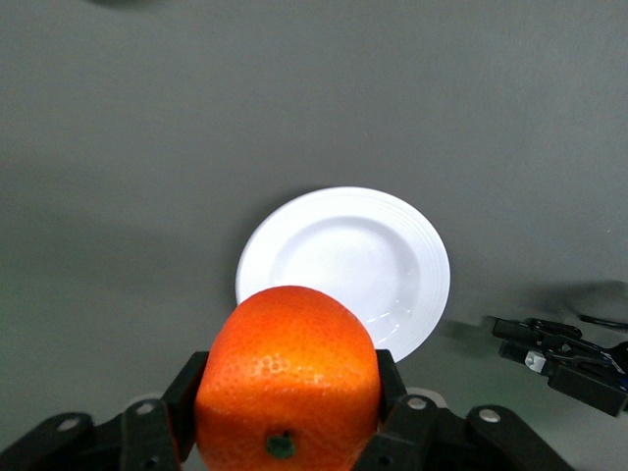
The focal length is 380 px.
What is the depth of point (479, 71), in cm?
35.6
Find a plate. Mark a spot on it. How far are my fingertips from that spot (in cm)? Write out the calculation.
Where the fingertips would meet: pixel (293, 383), depth ~ 16.4 cm
Plate: pixel (342, 265), depth ~ 40.2 cm
Forward = object depth - fingertip depth = 40.2 - 16.4 = 23.8 cm
Right of the fingertips ~ 3.8 cm
Down from the fingertips ~ -3.5 cm
Straight-line distance = sqrt(forward**2 + right**2 + down**2) = sqrt(23.8**2 + 3.8**2 + (-3.5)**2) = 24.4 cm
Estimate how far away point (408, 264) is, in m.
0.398
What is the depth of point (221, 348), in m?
0.124
